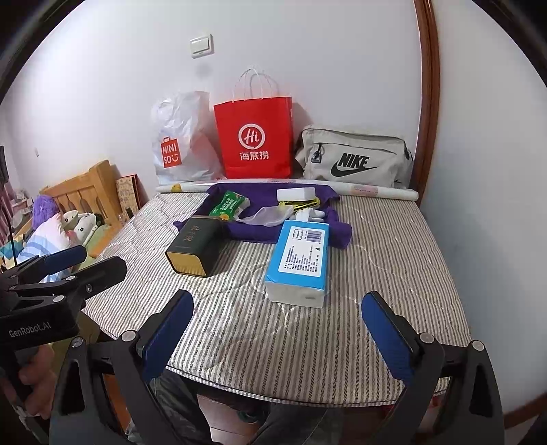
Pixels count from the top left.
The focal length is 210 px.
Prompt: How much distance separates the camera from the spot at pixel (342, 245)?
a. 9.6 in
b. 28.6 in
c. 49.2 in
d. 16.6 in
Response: d. 16.6 in

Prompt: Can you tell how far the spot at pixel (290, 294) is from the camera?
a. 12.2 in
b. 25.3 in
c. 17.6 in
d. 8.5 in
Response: a. 12.2 in

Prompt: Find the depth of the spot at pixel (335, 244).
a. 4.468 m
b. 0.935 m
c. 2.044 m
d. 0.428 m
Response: d. 0.428 m

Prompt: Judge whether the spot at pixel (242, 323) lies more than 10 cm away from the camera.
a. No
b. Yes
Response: b. Yes

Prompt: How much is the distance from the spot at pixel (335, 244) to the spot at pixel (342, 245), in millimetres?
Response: 15 mm

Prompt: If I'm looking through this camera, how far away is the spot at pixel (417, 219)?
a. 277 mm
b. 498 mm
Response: b. 498 mm

